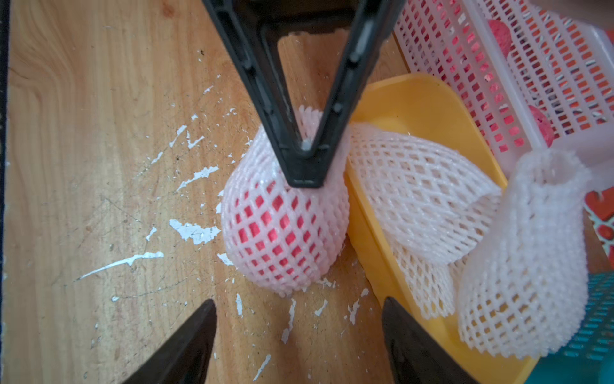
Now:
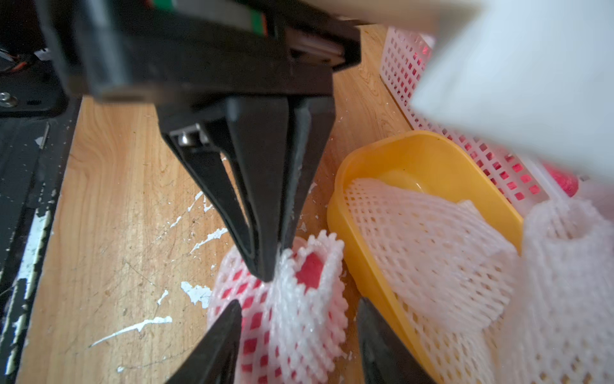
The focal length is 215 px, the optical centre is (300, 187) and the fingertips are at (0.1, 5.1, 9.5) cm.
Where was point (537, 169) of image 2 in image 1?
[527, 120]
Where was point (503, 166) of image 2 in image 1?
[495, 117]
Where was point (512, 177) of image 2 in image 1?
[501, 128]
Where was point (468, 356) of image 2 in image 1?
[435, 282]
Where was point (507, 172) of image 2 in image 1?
[497, 123]
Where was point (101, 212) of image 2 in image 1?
[66, 142]
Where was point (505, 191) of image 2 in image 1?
[491, 143]
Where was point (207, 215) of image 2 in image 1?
[192, 152]
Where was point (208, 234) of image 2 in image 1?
[195, 172]
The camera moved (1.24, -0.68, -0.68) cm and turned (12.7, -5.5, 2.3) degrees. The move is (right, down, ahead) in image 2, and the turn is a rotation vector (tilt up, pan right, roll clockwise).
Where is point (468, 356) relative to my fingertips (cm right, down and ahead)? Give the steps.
Same point in image 1: (435, 282)
Lens distortion: small
Without the rotation = (435, 282) rotated by (-12.7, 5.5, -2.3) degrees = (494, 349)
Shift in x = 494 - 468 = 26 px
Pixels from centre = 494 - 300 = 194 px
Depth = (focal length * move right - pixels from centre * move ahead) / shift = (215 * 1.24 - 194 * (-0.68)) / 26 = (266.6 - (-131.92)) / 26 = 398.52 / 26 = 15.3 cm
Right of the camera: about 12.0 cm
Down from the camera: about 11.2 cm
From the fingertips = (right, down, depth) - fingertips = (12.0, 11.2, 15.3) - (0.1, 5.1, 9.5) = (11.9, 6.1, 5.8) cm
Between the fingers? no
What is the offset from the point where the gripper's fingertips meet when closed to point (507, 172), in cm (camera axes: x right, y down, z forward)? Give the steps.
Same point in image 1: (497, 123)
Lens distortion: small, but non-square pixels can throw off triangulation
Depth: about 20.3 cm
Right of the camera = (x - centre x) * depth / focal length = (507 - 300) * 20.3 / 215 = 19.5 cm
Down from the camera = (y - centre y) * depth / focal length = (172 - 187) * 20.3 / 215 = -1.4 cm
From the fingertips = (right, down, depth) - fingertips = (19.5, -1.4, 20.3) - (0.1, 5.1, 9.5) = (19.4, -6.5, 10.8) cm
Between the fingers? no
